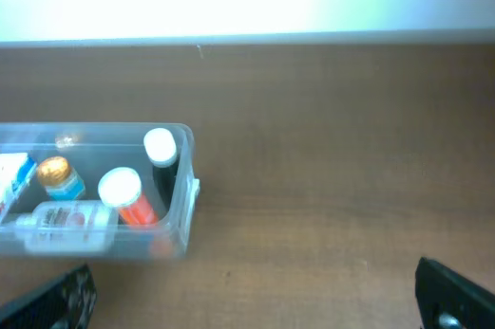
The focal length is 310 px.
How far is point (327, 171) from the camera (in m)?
0.421
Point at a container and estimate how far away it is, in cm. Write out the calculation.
Position in the image: (100, 148)
Edges: (69, 123), (69, 255)
Span in the image = 255 − 123 = 132 px
Actual span ≈ 15.1 cm
Depth = focal length × actual span / span in the image = 310 × 15.1 / 132 = 35.5 cm
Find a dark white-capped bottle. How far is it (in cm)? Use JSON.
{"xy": [160, 141], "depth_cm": 31.1}
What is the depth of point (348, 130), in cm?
46.8
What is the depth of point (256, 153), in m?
0.447
